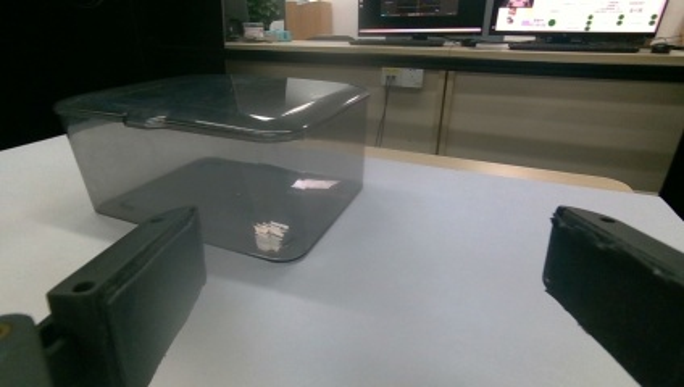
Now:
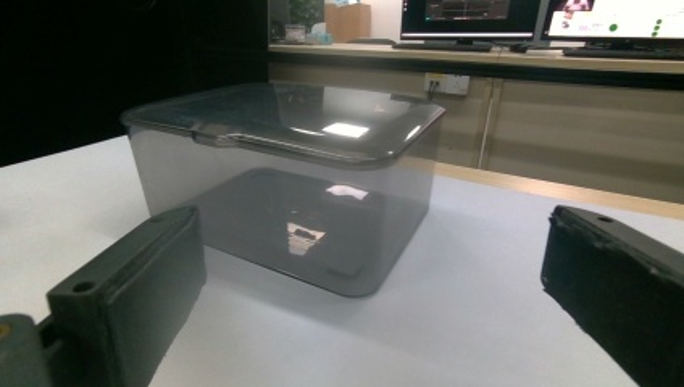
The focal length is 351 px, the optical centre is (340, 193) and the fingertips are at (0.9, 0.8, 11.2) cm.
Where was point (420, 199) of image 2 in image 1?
[351, 176]
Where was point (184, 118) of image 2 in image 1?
[117, 105]
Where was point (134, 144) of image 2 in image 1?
[70, 135]
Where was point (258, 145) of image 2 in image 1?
[184, 126]
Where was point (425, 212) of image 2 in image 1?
[358, 189]
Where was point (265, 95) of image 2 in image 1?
[201, 84]
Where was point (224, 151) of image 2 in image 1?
[154, 134]
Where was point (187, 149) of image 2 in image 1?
[122, 135]
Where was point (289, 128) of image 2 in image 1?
[214, 109]
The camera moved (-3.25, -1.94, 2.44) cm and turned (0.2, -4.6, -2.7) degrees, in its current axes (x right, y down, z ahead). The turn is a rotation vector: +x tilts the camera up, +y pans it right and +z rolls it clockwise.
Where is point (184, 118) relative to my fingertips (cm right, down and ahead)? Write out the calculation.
Match in image 1: (117, 105)
Lens distortion: small, but the point shifts too little to triangulate reliably
Depth ≈ 25.5 cm
Right of the camera = (x − centre x) × depth ÷ focal length = (184 − 340) × 25.5 ÷ 351 = -11.3 cm
Down from the camera = (y − centre y) × depth ÷ focal length = (118 − 193) × 25.5 ÷ 351 = -5.4 cm
Offset = (right, down, depth) − fingertips = (-11.3, -5.4, 25.5) − (0.9, 0.8, 11.2) = (-12.2, -6.2, 14.3) cm
Is that point where the fingertips would close? no
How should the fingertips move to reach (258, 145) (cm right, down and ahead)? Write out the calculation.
Match in image 1: (184, 126)
Lens distortion: small
Corrected for the turn = (184, 126) rotated by (-0.2, 4.6, 2.7) degrees = (220, 123)
Disparity in x = 220 − 258 = -38 px
Pixels from centre = 220 − 340 = -120 px
Depth = (focal length × move right − pixels from centre × move ahead) ÷ disparity = (351 × (-3.25) − (-120) × 2.44) ÷ (-38) = (-1140.75 − (-292.8)) ÷ (-38) = -847.95 ÷ (-38) = 22.3 cm
Right of the camera = (x − centre x) × depth ÷ focal length = (258 − 340) × 22.3 ÷ 351 = -5.2 cm
Down from the camera = (y − centre y) × depth ÷ focal length = (145 − 193) × 22.3 ÷ 351 = -3.0 cm
Offset = (right, down, depth) − fingertips = (-5.2, -3.0, 22.3) − (0.9, 0.8, 11.2) = (-6.1, -3.8, 11.1) cm
Is that point where the fingertips would close? no
